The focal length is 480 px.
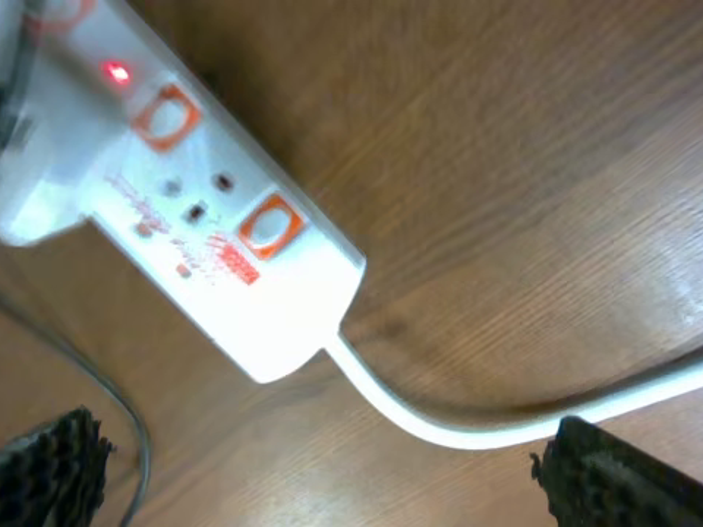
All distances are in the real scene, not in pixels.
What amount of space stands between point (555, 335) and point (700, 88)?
10.2 cm

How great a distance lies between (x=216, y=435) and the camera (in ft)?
0.820

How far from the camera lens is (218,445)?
0.826 ft

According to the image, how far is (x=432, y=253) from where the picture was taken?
0.648ft

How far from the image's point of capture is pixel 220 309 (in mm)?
191

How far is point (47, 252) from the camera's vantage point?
0.228m

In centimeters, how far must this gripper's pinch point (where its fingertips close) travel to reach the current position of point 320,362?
13.0

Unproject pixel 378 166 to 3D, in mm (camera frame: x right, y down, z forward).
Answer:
(10, -39, 189)

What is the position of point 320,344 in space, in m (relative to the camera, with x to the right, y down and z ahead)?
(-0.013, 0.034, 0.198)

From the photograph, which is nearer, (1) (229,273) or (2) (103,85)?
(2) (103,85)

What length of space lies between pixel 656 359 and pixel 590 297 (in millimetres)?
38

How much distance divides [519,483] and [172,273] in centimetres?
18.8

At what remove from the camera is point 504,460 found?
0.227 metres

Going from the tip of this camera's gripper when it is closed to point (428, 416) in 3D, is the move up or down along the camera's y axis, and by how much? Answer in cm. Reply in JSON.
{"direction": "down", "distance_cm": 3.7}

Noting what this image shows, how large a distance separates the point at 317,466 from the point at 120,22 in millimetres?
218

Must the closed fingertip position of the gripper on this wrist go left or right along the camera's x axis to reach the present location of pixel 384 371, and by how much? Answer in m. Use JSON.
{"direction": "right", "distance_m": 0.020}

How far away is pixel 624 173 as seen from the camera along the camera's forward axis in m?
0.177

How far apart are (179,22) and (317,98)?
2.45 inches

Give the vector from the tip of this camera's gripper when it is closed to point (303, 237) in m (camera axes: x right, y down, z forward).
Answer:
(-0.013, -0.044, 0.083)

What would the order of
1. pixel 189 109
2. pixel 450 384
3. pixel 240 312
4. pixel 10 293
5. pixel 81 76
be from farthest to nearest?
pixel 10 293, pixel 450 384, pixel 240 312, pixel 189 109, pixel 81 76

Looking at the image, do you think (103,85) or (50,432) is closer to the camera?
(50,432)

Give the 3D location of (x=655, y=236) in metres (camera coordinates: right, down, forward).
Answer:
(0.113, -0.010, 0.182)

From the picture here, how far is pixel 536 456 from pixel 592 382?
4.5cm

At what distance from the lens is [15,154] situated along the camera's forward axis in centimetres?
14.3

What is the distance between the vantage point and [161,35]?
185mm

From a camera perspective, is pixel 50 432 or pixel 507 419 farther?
pixel 507 419

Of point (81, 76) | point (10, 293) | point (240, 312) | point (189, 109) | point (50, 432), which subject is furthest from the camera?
point (10, 293)
